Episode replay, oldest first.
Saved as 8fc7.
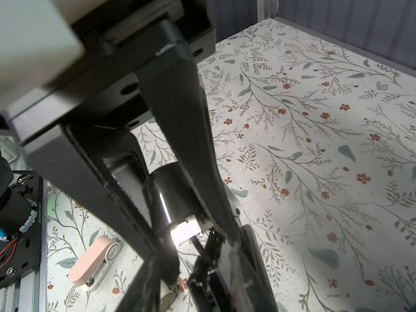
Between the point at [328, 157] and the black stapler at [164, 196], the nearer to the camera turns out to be the black stapler at [164, 196].
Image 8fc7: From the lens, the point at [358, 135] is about 39.6 cm away.
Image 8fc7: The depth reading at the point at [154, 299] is 7.9 cm.
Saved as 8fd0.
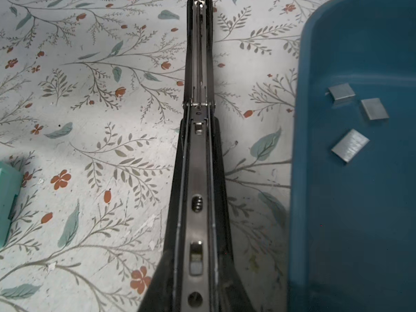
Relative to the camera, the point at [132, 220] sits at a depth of 17.0 cm.
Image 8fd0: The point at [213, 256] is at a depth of 8.7 cm.
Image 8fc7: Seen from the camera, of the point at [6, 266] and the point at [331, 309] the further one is the point at [6, 266].
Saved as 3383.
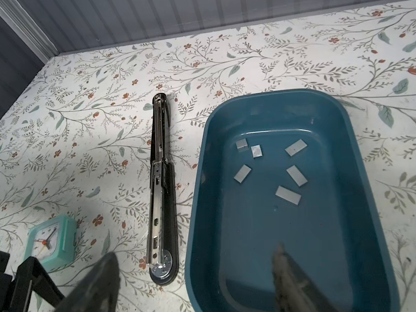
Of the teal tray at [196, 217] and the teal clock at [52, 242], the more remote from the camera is the teal clock.
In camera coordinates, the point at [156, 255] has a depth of 27.5 cm.
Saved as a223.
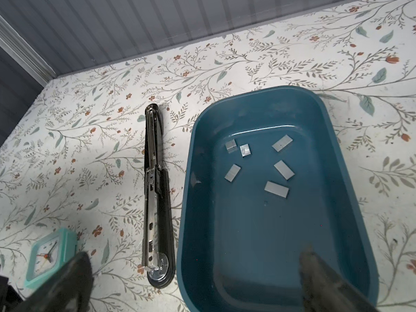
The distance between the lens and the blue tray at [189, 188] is 27.6 cm.
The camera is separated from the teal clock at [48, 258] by 33.9 cm.
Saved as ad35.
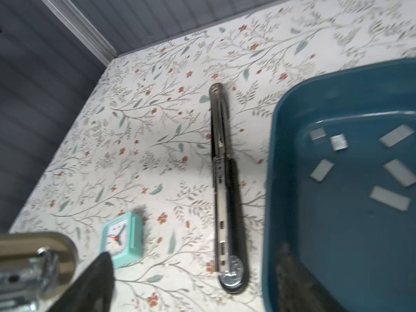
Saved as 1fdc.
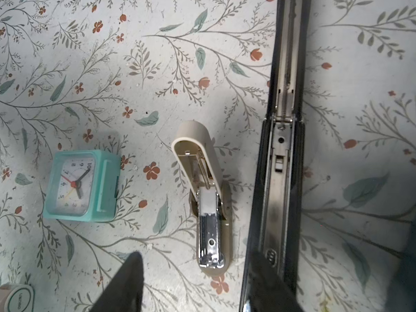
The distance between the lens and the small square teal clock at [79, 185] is 21.8 cm.
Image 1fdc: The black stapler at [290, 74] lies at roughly 17.0 cm from the camera.
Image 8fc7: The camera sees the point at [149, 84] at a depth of 7.6 cm.
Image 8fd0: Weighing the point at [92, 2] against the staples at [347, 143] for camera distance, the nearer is the staples at [347, 143].
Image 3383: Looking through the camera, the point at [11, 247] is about 37.5 cm away.
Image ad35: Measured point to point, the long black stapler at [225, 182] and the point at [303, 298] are 21.7 cm apart.
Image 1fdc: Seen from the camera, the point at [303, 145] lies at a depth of 17.8 cm.
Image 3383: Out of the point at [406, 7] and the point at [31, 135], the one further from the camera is the point at [31, 135].
